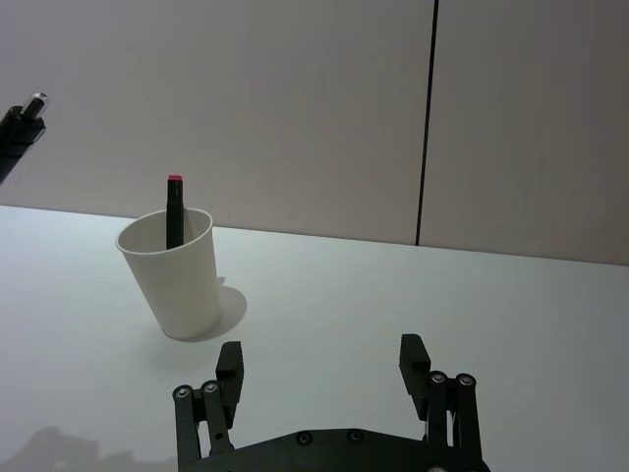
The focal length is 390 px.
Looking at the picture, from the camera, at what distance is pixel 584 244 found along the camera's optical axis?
464 mm

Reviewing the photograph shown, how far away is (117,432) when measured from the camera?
0.315 m

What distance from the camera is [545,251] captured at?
0.483 meters

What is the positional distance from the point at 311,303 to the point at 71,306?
0.938 ft

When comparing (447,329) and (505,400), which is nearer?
(505,400)

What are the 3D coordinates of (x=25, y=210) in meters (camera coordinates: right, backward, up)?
(-0.509, -0.678, 0.045)

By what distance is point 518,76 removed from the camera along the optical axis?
0.395 m

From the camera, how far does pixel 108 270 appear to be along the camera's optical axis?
0.514 meters

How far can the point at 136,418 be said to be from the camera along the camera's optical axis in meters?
0.324

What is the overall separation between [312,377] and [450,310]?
0.173m

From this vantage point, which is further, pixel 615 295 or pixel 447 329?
pixel 615 295

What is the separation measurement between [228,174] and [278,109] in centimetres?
12.5

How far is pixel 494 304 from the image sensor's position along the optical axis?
0.426 m

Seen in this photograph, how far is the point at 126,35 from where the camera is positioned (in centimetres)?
48.7

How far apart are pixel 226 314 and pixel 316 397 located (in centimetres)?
14.8

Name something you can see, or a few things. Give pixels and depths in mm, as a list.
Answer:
- red cap [175, 178]: 397 mm

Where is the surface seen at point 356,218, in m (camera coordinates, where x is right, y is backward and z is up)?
(0.060, -0.536, 0.025)
